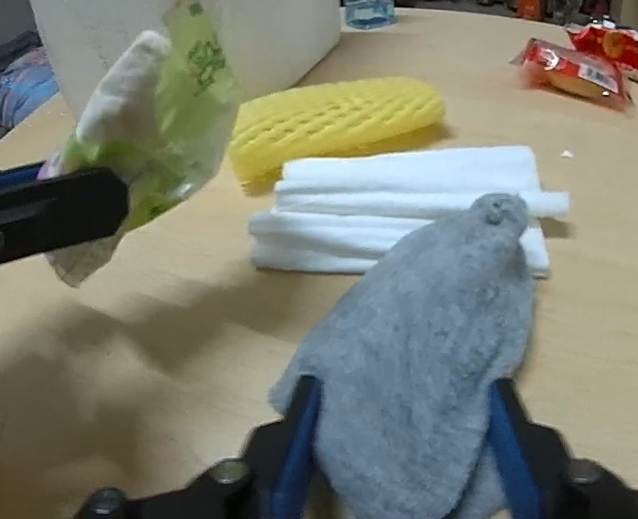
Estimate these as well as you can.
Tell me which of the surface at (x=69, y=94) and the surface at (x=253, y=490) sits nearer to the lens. surface at (x=253, y=490)
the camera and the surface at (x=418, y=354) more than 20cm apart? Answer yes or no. no
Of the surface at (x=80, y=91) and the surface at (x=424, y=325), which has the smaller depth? surface at (x=424, y=325)
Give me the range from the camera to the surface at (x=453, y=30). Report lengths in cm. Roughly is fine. 35
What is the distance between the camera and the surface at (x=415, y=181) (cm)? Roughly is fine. 17
